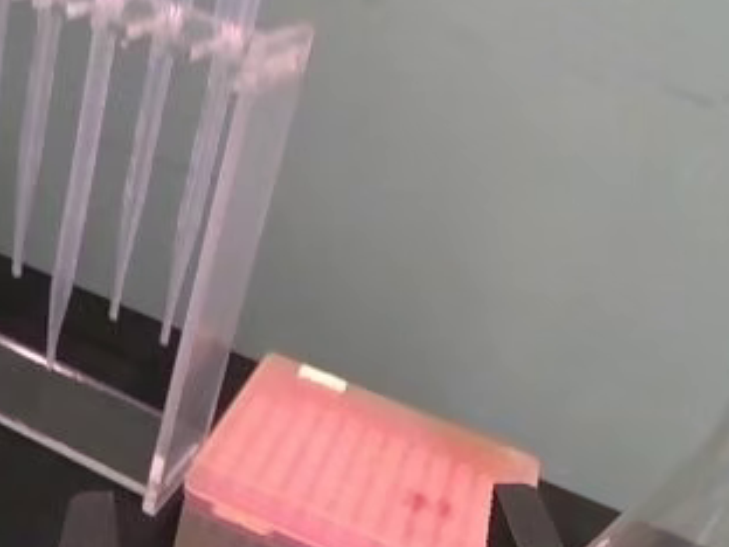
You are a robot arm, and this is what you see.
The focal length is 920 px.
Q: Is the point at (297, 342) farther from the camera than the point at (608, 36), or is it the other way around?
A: the point at (297, 342)
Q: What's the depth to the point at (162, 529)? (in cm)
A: roughly 35.5 centimetres
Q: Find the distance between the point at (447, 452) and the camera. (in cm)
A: roughly 35.8 centimetres
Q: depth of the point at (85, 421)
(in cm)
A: roughly 38.1 centimetres
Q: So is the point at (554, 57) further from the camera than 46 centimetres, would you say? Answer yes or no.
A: yes
